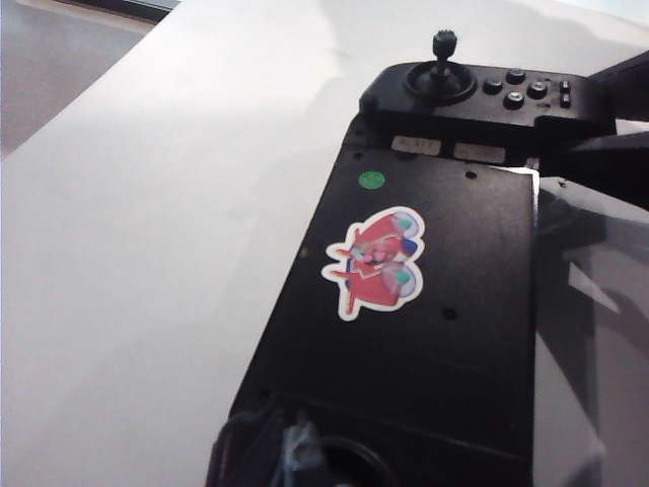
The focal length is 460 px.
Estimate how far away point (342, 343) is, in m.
0.137
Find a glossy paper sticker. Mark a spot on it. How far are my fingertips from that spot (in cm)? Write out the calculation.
Where the fingertips would meet: pixel (288, 429), depth ~ 9.5 cm
Glossy paper sticker: pixel (375, 273), depth ~ 15.4 cm
Ahead = object depth - fingertip depth = 15.4 - 9.5 = 5.9 cm
Right of the fingertips ~ 2.3 cm
Down from the fingertips ~ -2.8 cm
Distance = sqrt(ahead**2 + right**2 + down**2) = sqrt(5.9**2 + 2.3**2 + (-2.8)**2) = 6.9 cm
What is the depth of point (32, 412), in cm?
14.6
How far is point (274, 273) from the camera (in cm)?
18.6
